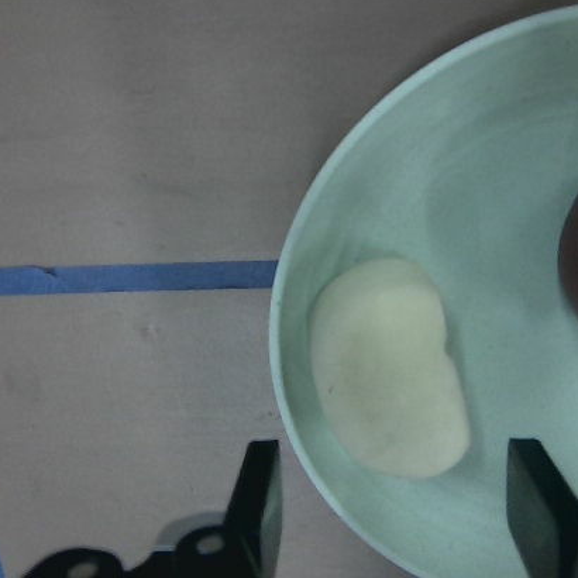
gripper tip distance to the plate at x=458, y=176 (cm): 9.1
